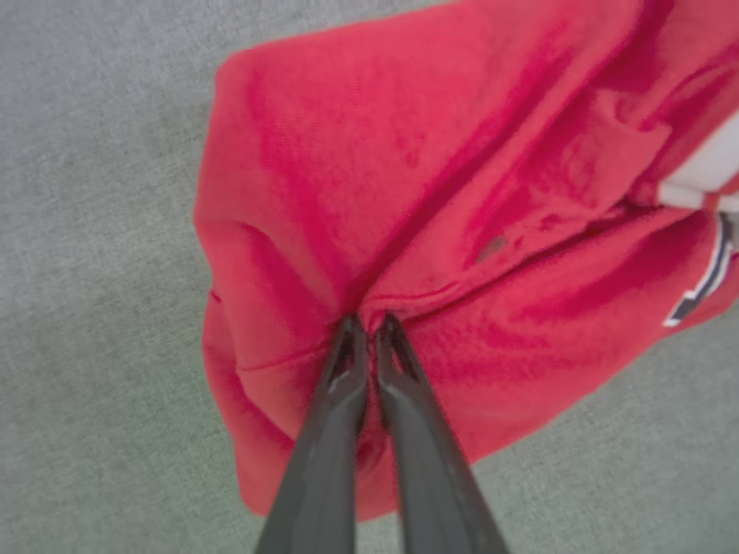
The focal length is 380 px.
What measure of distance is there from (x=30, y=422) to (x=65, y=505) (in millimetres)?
35

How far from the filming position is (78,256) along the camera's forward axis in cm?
14.2

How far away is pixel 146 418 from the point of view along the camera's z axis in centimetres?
14.4

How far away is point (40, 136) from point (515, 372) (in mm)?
194

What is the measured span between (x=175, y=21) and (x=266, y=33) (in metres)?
0.038

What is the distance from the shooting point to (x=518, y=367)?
119mm

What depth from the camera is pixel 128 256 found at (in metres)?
0.142

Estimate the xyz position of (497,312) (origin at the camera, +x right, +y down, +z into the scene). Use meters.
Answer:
(0.041, 0.011, 0.119)

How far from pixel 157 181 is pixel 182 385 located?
78 millimetres

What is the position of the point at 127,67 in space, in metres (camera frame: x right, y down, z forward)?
(-0.094, -0.082, 0.141)

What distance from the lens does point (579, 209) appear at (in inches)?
4.70

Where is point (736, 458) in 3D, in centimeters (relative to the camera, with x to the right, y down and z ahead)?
(15.8, 7.9, 15.3)

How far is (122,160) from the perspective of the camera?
140 mm

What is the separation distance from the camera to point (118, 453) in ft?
0.471

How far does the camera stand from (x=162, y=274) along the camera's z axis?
0.470 ft

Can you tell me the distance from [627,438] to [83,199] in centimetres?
23.5

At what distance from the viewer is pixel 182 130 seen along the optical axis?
0.461ft

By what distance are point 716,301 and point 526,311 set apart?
0.084 m
